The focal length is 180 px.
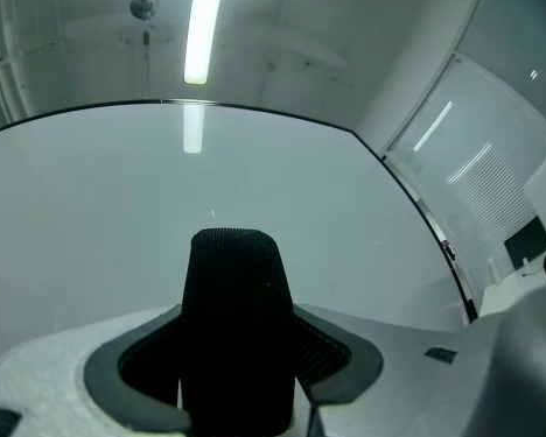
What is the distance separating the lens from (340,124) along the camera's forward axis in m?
2.284

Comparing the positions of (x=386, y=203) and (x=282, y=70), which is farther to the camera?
(x=282, y=70)

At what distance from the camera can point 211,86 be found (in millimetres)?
1690

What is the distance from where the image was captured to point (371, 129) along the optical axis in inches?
75.31

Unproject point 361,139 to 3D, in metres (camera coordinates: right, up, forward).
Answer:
(0.283, 0.245, 0.520)

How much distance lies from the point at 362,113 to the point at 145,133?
2.493 metres

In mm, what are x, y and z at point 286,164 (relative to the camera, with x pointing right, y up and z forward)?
(21, 78, 256)

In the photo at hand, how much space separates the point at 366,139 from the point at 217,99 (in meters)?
1.863

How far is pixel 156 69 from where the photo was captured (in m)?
1.062

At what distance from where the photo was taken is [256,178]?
21.1 centimetres

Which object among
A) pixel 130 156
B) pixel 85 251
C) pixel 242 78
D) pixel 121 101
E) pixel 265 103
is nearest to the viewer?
pixel 85 251

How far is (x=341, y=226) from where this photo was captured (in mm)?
216

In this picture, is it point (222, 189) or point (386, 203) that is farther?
point (386, 203)

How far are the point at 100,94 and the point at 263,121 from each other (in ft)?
6.675

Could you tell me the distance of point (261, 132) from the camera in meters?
0.297

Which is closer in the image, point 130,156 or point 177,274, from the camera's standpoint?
point 177,274

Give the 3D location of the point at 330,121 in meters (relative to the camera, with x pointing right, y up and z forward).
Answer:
(0.878, 1.391, 2.405)

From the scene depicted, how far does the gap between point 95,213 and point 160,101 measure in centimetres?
29.0

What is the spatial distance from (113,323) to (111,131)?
0.864 ft

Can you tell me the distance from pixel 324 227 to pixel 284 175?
8.7cm

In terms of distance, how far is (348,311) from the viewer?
15.0 centimetres

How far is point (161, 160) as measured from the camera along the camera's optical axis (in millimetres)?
175

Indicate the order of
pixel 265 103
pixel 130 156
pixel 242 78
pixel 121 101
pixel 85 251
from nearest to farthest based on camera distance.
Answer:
pixel 85 251, pixel 130 156, pixel 121 101, pixel 242 78, pixel 265 103
